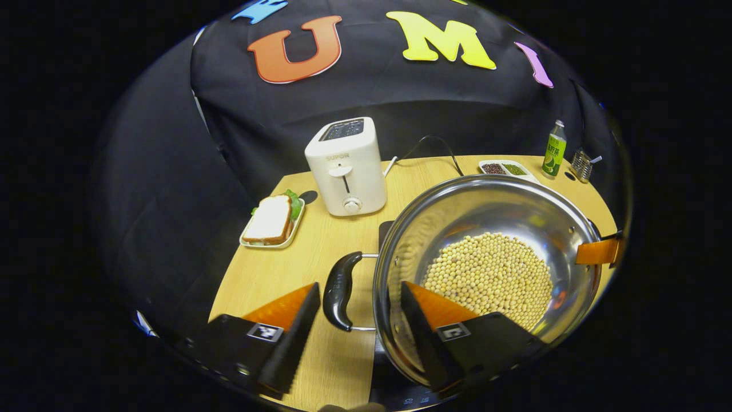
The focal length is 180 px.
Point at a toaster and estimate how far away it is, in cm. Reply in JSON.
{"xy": [345, 167], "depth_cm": 26.6}
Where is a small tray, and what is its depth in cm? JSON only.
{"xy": [287, 242], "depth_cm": 30.1}
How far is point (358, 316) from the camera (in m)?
0.197
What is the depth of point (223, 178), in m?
0.505
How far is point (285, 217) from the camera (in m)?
0.325
